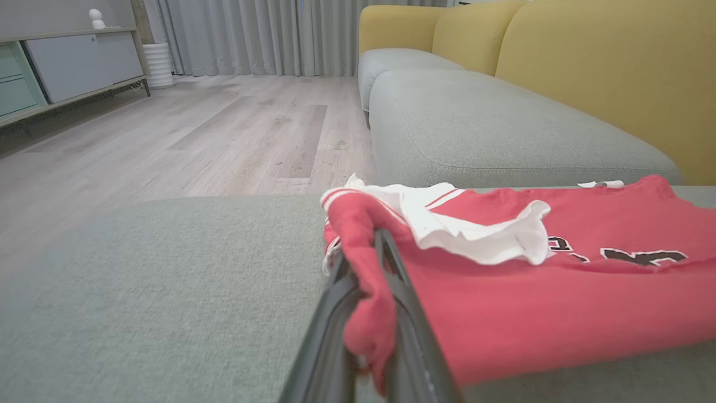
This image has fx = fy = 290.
Operator: 6 meters — is point (344, 98) closer than that to the camera?
A: Yes
B: No
Robot: A: Yes
Operator: Compare point (47, 47) with point (442, 48): which one is closer to the camera?
A: point (442, 48)
B: point (47, 47)
Robot: B: point (47, 47)
Operator: closest to cam between point (469, 50) and point (80, 236)?
A: point (80, 236)
B: point (469, 50)
Robot: A: point (80, 236)
Operator: Quick one: depth of point (484, 395)?
A: 0.14 meters
B: 0.97 meters
C: 0.27 meters
D: 0.51 meters
Robot: A: 0.14 meters
